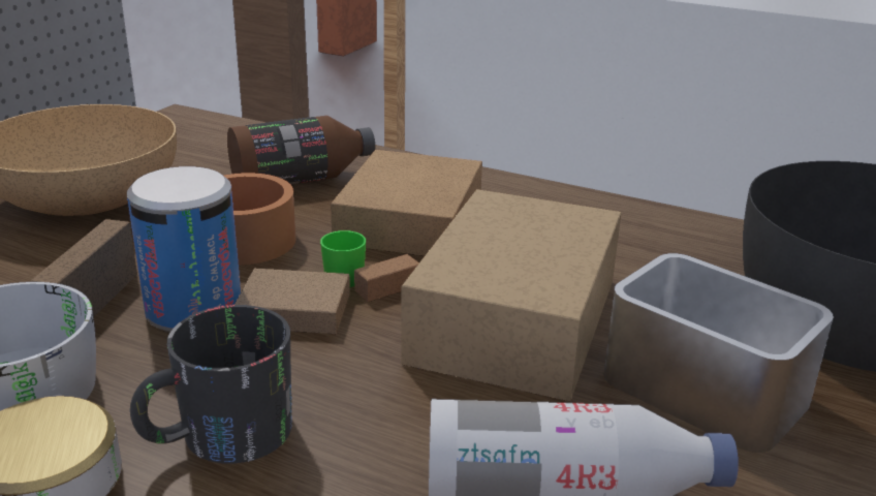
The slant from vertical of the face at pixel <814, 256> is 1 degree.
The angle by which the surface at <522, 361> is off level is 90 degrees.
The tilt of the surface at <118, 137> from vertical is 31 degrees.
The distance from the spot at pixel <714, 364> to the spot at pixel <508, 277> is 15.0 centimetres.
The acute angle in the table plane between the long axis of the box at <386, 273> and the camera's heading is 55 degrees.
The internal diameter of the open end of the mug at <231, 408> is 6.9 centimetres.
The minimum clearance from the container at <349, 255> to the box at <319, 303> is 0.8 centimetres.
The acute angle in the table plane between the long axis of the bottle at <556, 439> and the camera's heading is 90 degrees.
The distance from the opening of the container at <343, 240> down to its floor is 3.0 centimetres.
